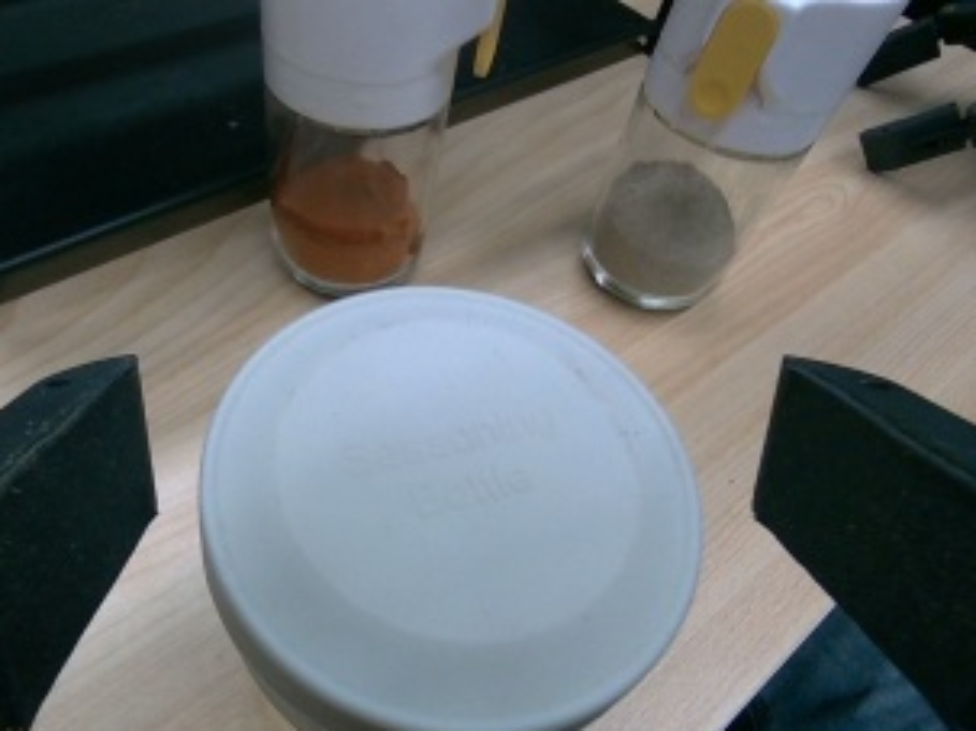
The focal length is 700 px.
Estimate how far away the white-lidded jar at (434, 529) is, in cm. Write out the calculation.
Real size: about 5.4 cm
Edge pixels: (201, 529), (700, 529)
Size in pixels = 700 - 201 = 499 px
Distance = focal length * real size / size in pixels = 700 * 5.4 / 499 = 7.6 cm
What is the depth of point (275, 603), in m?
0.068
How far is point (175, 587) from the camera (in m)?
0.205
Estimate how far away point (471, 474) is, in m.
0.078
